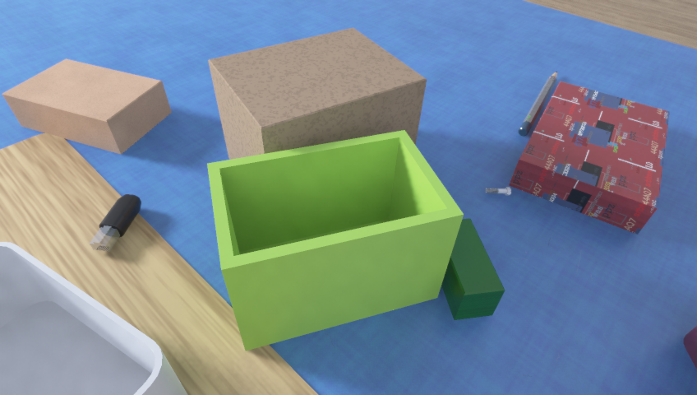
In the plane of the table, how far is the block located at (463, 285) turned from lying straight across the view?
81°
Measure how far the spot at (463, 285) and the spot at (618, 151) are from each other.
8 inches
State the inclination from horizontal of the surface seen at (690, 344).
90°
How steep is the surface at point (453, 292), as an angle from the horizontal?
90°
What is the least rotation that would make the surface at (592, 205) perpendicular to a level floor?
0°
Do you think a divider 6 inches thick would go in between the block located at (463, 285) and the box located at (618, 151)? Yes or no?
no
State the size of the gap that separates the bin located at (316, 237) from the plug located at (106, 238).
3 inches
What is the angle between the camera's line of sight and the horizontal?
44°
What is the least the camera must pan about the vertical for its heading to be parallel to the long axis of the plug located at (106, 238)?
5°
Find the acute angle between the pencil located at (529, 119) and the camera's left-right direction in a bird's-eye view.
58°
